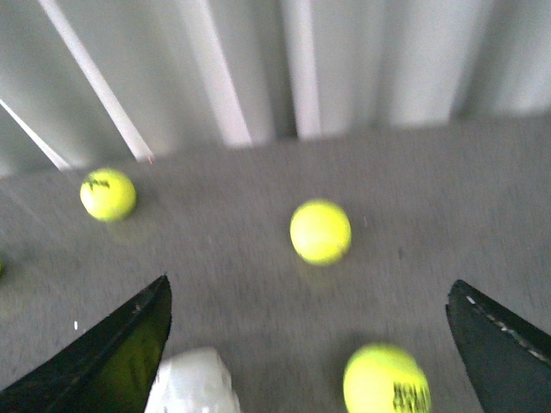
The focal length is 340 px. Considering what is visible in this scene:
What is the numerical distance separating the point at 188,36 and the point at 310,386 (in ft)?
1.417

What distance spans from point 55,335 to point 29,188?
0.314 m

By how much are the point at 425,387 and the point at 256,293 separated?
0.629ft

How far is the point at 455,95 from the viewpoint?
504mm

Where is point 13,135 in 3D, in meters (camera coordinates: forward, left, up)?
(0.569, 0.440, 0.126)

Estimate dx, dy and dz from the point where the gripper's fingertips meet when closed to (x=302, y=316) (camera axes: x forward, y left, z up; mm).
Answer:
(263, -20, -89)

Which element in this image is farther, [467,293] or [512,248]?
[512,248]

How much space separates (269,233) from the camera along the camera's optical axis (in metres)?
0.440

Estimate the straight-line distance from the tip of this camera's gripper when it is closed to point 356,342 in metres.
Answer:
0.269

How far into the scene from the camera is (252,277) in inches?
15.87

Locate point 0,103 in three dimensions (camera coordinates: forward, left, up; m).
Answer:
(0.494, 0.400, 0.156)

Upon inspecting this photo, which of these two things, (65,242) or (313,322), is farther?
(65,242)

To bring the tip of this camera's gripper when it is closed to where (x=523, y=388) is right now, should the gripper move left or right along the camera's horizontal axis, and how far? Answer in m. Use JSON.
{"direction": "right", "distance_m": 0.045}

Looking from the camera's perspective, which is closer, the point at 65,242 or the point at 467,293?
the point at 467,293

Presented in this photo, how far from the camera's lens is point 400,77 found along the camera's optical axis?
48.9 cm

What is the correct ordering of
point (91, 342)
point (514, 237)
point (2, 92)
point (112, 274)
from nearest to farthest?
point (91, 342)
point (514, 237)
point (112, 274)
point (2, 92)

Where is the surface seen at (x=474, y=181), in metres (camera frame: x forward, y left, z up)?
(0.444, -0.259, 0.037)

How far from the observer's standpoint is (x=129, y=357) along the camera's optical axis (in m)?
0.076

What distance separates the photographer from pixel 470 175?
45.2 centimetres

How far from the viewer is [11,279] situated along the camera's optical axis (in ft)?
1.520

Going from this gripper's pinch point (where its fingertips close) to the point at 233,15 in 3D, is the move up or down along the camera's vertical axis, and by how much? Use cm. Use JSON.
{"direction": "up", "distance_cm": 25.5}

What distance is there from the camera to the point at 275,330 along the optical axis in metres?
0.357

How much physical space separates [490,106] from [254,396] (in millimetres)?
549

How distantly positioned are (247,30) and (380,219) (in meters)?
0.289

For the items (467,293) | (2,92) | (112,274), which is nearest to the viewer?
(467,293)

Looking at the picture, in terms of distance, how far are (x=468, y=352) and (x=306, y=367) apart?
10.47 inches

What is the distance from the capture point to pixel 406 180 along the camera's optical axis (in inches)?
18.20
